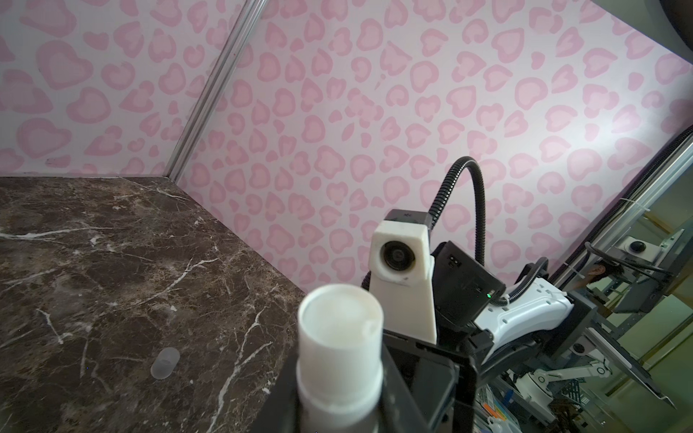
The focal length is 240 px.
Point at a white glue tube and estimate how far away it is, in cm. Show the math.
Position in the image: (340, 311)
Edges: (299, 357), (381, 358)
Size in pixels = sqrt((381 - 299)^2 + (358 - 357)^2) = 82 px
Real size: about 2.1 cm
Depth = focal length * real size / size in pixels = 240 * 2.1 / 82 = 6.1 cm
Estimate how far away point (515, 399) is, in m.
0.989
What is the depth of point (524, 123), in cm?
60.0
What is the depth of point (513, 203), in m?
0.624
